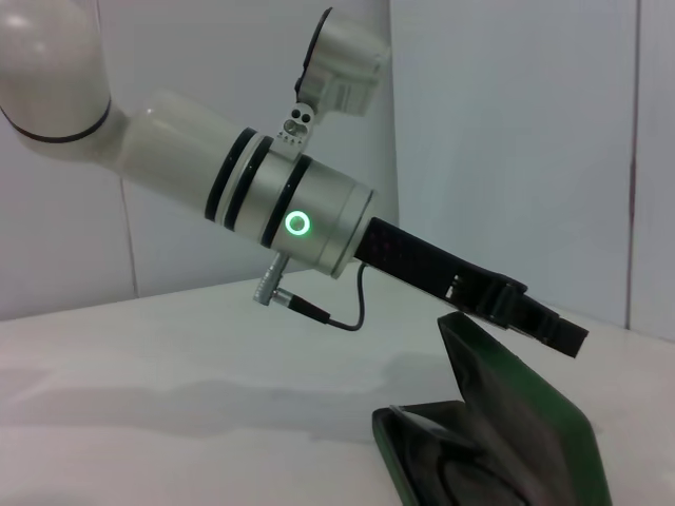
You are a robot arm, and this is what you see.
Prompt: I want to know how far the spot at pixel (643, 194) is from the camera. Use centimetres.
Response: 55.8 cm

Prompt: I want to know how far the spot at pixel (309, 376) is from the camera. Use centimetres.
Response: 53.8 cm

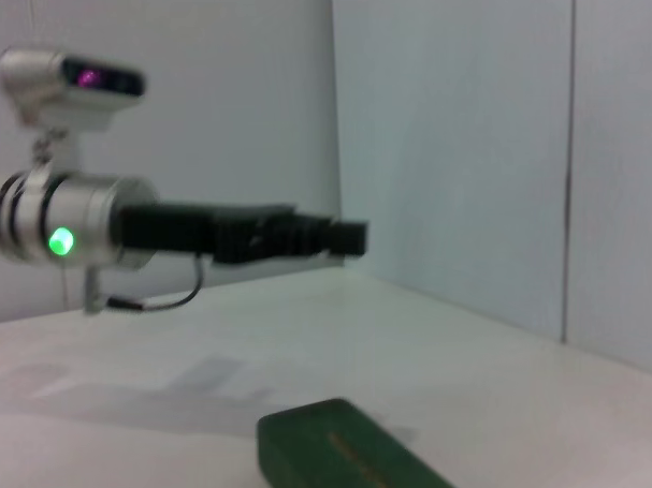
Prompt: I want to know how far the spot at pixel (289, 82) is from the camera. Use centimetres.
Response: 87.1 cm

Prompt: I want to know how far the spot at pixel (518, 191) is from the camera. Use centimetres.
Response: 62.9 cm

